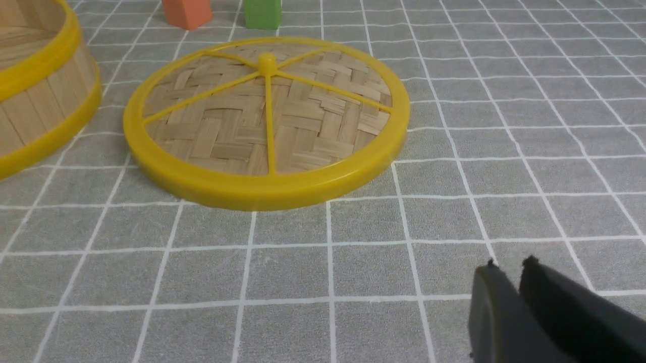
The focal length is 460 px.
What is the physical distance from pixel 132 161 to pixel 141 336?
149 mm

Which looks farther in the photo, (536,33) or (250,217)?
(536,33)

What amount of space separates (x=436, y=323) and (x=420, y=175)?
0.390 feet

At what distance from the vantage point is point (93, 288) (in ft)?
0.847

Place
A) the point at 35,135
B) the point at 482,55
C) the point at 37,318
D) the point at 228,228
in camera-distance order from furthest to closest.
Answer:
the point at 482,55 > the point at 35,135 > the point at 228,228 > the point at 37,318

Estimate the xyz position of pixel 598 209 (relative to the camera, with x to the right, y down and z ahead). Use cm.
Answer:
(17.5, 1.3, 30.3)

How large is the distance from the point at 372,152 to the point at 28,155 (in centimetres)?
24.8

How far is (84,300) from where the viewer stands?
0.828ft

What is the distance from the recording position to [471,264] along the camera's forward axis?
0.887ft

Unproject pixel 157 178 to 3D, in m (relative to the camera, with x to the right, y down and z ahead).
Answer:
(-0.119, -0.008, 0.311)

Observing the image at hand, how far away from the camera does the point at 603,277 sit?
0.867 ft

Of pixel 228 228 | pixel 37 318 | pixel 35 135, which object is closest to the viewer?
pixel 37 318

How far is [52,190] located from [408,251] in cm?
24.4

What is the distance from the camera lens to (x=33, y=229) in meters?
0.290

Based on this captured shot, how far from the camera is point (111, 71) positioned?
0.437m

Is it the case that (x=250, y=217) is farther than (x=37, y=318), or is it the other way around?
(x=250, y=217)

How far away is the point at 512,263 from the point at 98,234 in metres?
0.253

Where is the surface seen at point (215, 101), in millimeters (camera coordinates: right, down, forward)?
(-87, -66, 341)

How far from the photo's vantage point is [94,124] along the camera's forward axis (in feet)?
1.227

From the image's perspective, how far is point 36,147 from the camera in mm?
335

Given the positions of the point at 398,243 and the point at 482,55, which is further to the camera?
the point at 482,55

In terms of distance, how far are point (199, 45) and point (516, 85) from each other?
1.030 feet

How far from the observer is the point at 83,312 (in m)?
0.247
